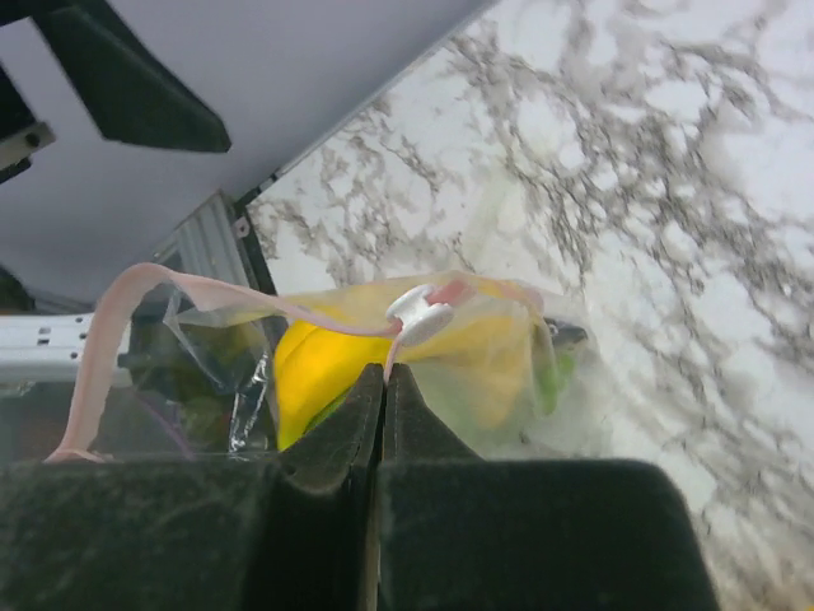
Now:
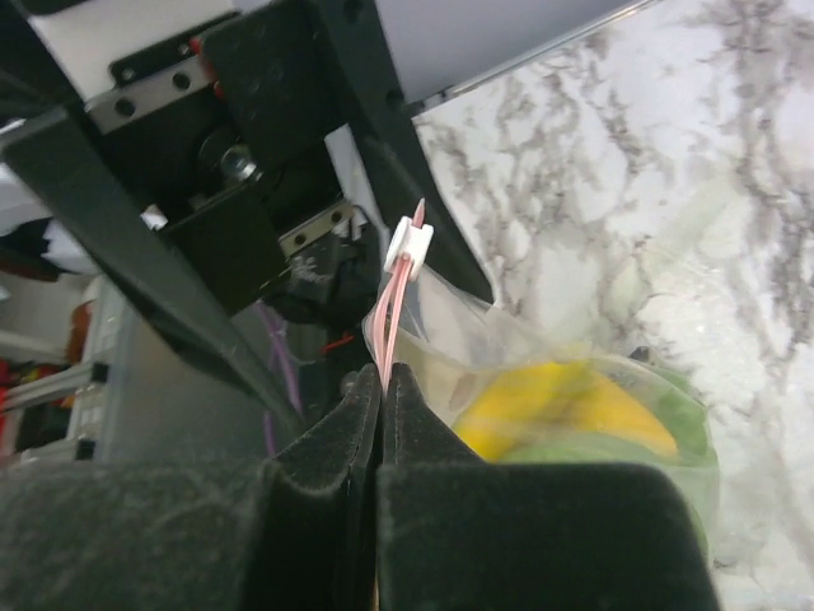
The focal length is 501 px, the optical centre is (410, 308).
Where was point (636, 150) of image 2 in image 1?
[432, 174]
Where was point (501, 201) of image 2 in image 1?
[342, 244]
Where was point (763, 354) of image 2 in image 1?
[565, 289]
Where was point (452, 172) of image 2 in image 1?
[295, 235]
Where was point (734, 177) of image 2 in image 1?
[505, 172]
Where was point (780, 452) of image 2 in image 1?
[599, 356]
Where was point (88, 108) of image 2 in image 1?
out of view
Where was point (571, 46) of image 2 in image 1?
[364, 112]
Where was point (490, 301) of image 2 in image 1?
moved
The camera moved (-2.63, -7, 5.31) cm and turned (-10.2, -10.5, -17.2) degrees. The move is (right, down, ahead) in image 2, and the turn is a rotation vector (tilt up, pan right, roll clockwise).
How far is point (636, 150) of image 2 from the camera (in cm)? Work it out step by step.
Match in image 1: (432, 174)
Lens distortion: small
With the camera's turn undone = (432, 174) rotated by (10.2, 10.5, 17.2) degrees = (587, 96)
Parallax in y = 96 - 150 = -54 px
Pixels from centre = 96 - 308 = -212 px
Depth = (focal length · move down - pixels from centre · move ahead) / parallax = (501 · (-7) - (-212) · 5.31) / (-54) = (-3507 - (-1125.72)) / (-54) = -2381.28 / (-54) = 44.1 cm
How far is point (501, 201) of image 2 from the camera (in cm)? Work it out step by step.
Match in image 1: (342, 244)
Lens distortion: small
With the camera's turn undone = (342, 244) rotated by (10.2, 10.5, 17.2) degrees = (469, 148)
Parallax in y = 148 - 201 = -53 px
Pixels from centre = 148 - 308 = -160 px
Depth = (focal length · move down - pixels from centre · move ahead) / parallax = (501 · (-7) - (-160) · 5.31) / (-53) = (-3507 - (-849.6)) / (-53) = -2657.4 / (-53) = 50.1 cm
